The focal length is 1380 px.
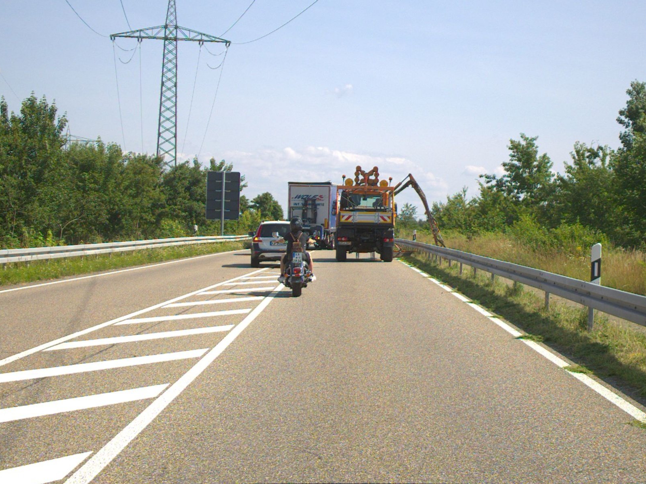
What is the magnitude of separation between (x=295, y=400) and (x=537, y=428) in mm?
2379

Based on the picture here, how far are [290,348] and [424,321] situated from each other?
5.08 m

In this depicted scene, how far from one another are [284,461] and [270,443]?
0.75m

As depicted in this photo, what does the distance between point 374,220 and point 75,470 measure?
44.8m

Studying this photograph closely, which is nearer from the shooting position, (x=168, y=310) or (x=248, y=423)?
(x=248, y=423)

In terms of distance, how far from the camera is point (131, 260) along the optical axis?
43128 millimetres

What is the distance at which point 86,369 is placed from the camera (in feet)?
45.6

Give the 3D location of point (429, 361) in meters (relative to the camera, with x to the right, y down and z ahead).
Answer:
(1.16, 1.30, 15.10)

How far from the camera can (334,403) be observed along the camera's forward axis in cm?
1157

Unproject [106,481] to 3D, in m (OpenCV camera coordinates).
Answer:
(-1.26, 1.39, 8.08)

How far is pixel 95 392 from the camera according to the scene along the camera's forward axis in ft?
39.7

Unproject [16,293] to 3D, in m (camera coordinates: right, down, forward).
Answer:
(-5.97, 0.99, 27.01)

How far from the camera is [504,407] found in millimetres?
11368

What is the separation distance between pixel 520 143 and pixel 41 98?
28.1 meters

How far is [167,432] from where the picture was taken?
32.3 feet

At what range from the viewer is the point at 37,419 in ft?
34.3

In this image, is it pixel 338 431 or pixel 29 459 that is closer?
pixel 29 459

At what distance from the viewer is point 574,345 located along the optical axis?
1677cm

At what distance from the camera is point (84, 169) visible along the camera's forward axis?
72143 mm

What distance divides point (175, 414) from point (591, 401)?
3.59m

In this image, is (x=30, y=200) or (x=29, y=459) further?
(x=30, y=200)

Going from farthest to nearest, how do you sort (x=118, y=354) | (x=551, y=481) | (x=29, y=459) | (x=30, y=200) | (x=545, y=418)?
(x=30, y=200) → (x=118, y=354) → (x=545, y=418) → (x=29, y=459) → (x=551, y=481)

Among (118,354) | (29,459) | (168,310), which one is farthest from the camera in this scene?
(168,310)
